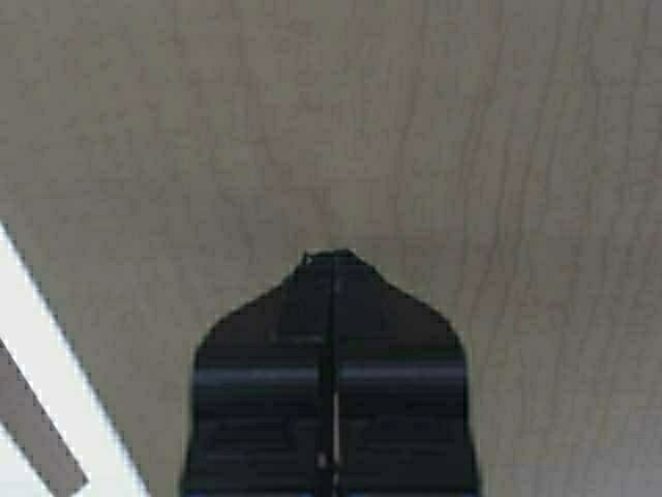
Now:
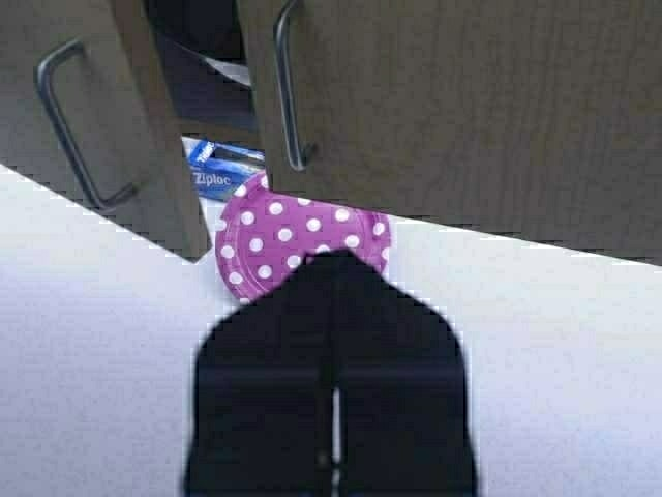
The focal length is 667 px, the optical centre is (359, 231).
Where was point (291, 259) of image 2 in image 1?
hidden
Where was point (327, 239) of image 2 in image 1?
hidden
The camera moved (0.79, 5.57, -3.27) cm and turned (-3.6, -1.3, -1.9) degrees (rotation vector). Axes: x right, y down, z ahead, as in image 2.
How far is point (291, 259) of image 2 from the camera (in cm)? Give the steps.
In image 1: hidden, so can't triangulate
Depth ≈ 68.5 cm
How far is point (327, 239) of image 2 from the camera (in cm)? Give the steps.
In image 1: hidden, so can't triangulate
Depth ≈ 68.2 cm
